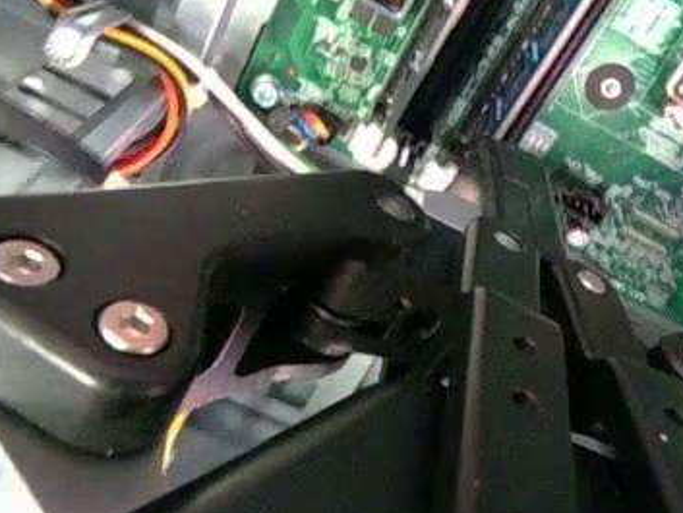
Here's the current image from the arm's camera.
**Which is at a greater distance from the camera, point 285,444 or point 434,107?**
Point 434,107 lies farther out.

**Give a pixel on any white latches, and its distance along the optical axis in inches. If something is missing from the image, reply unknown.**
370,144, 7 inches

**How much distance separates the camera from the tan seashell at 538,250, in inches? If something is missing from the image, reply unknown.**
unknown

